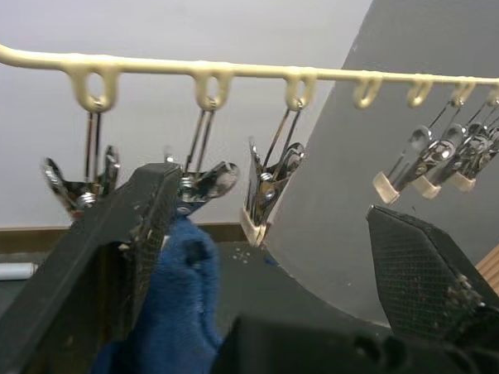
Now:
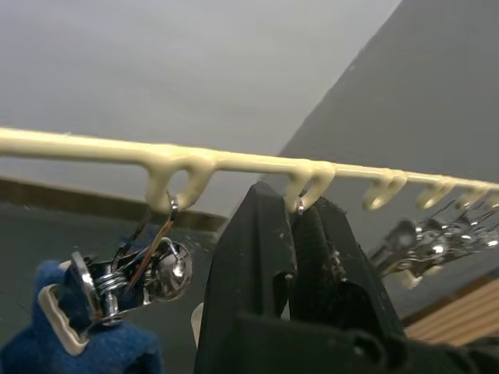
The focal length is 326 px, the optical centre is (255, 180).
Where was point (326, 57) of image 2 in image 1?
[330, 45]
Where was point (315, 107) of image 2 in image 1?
[332, 95]
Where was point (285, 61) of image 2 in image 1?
[292, 59]
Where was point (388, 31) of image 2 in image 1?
[383, 2]
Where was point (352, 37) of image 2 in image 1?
[349, 19]
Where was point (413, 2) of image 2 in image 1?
out of view
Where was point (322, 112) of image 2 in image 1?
[340, 99]
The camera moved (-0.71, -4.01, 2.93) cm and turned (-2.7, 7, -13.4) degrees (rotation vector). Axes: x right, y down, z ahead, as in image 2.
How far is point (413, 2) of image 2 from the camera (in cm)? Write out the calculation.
In image 1: out of view, so can't triangulate
Estimated depth ≈ 73.9 cm
